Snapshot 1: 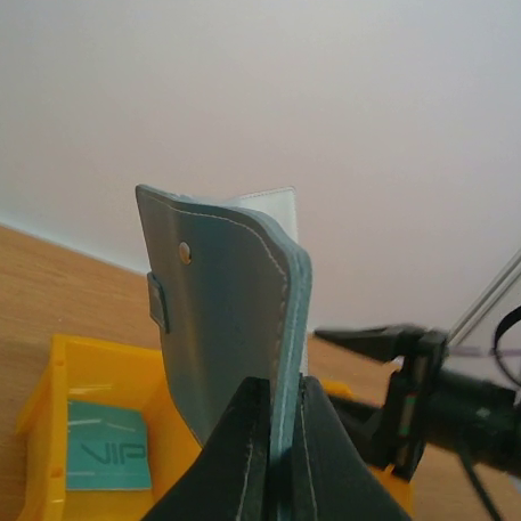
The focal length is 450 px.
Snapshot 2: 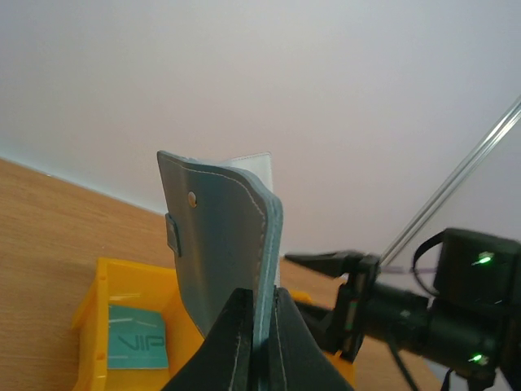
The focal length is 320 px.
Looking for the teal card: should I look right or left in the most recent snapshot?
left
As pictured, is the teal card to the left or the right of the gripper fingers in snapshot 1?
left
